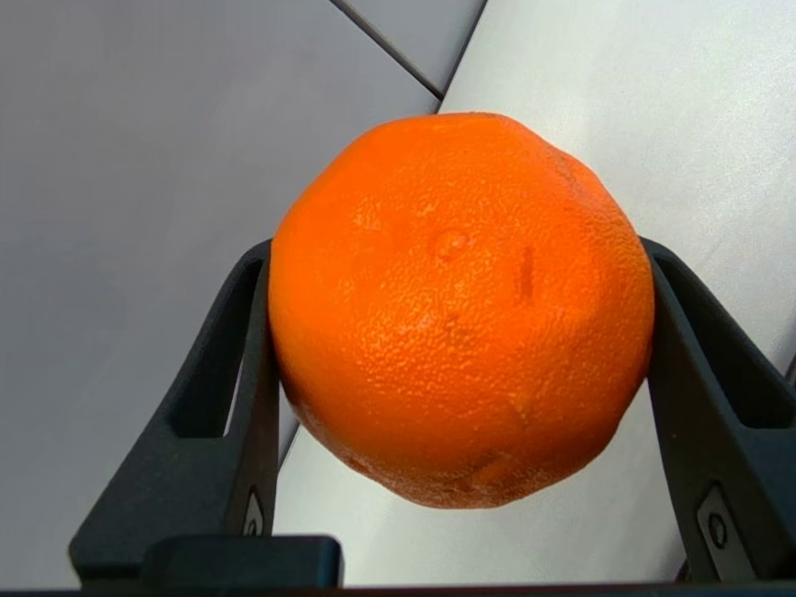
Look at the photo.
**Width across the orange located at (464, 288), please. Answer in a sentence.**
The width of the orange located at (464, 288) is 61 mm.

**Tell me the distance from the camera to the orange located at (464, 288). Answer in a sentence.**
Measured from the camera, the orange located at (464, 288) is 78 mm away.

